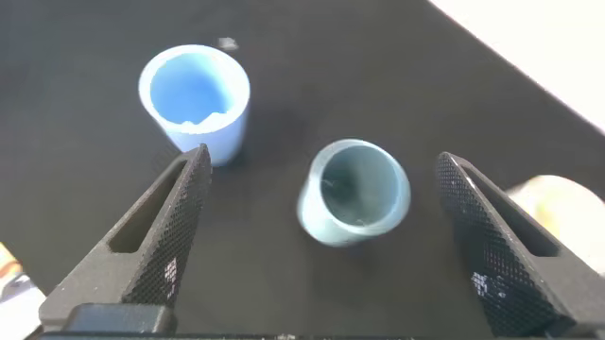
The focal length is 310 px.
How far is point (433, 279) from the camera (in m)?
0.31
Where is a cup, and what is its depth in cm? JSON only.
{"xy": [194, 84], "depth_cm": 27.6}
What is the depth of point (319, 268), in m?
0.30
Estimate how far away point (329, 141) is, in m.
0.35
